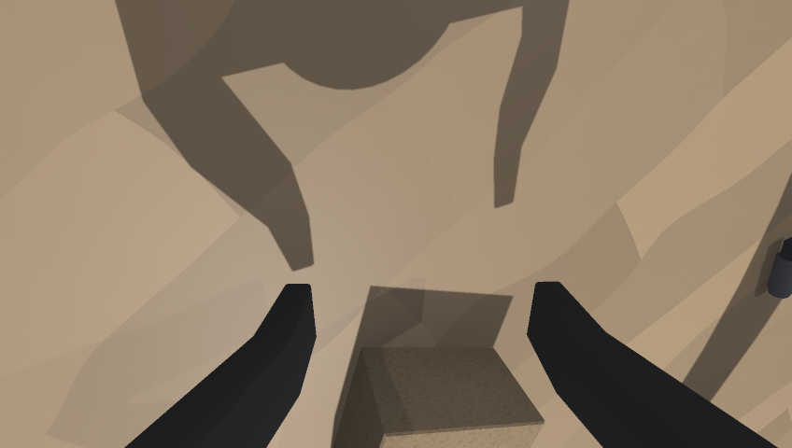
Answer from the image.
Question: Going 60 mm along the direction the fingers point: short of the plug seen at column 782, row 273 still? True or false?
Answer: True.

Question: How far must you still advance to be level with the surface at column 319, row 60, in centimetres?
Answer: About 2.1 cm.

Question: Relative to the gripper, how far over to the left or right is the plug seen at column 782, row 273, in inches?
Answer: 9.0 in to the right.

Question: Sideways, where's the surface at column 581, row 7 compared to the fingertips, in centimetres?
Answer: 5.7 cm to the right.

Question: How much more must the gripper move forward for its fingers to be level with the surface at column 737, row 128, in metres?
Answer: About 0.073 m.

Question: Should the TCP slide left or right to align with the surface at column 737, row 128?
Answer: Right.

